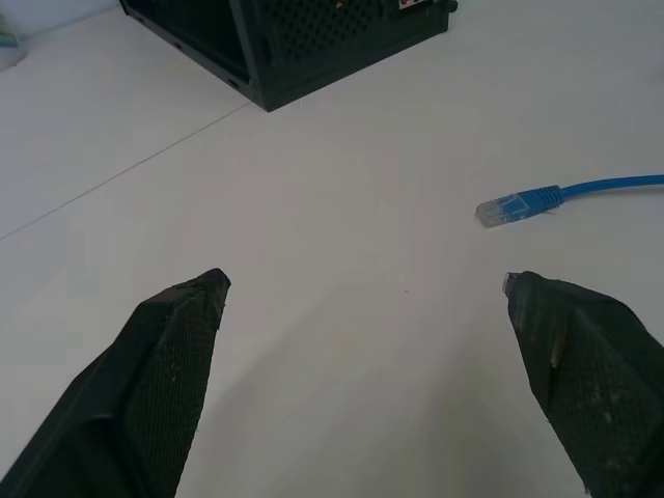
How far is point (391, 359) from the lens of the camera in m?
0.149

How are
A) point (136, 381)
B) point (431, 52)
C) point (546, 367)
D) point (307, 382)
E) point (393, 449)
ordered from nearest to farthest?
1. point (136, 381)
2. point (546, 367)
3. point (393, 449)
4. point (307, 382)
5. point (431, 52)

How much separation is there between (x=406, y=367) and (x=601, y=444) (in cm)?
8.2

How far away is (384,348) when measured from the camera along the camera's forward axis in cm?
15.4

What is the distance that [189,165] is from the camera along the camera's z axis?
268mm

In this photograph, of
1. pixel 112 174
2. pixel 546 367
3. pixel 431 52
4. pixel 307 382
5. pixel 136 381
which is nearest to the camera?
pixel 136 381

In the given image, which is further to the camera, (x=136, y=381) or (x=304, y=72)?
(x=304, y=72)

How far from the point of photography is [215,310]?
0.094 metres

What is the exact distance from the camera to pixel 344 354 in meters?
0.155

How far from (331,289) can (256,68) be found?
0.584 ft

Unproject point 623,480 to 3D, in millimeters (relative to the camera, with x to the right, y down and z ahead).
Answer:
(43, 34, 60)

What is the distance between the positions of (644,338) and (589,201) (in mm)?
152

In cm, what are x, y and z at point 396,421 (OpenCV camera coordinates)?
(2.0, 5.4, 13.0)

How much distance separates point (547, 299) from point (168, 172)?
244 mm

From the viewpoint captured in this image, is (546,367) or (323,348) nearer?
(546,367)

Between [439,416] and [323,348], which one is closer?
[439,416]

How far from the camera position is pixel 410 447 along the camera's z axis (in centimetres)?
12.1

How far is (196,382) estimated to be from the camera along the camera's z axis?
8.1 cm

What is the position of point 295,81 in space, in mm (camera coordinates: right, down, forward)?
(-27, -125, 299)

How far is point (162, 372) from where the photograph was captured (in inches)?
2.60

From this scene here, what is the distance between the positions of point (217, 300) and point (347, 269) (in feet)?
0.316

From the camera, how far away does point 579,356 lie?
0.070m

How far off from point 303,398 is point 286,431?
0.045 feet
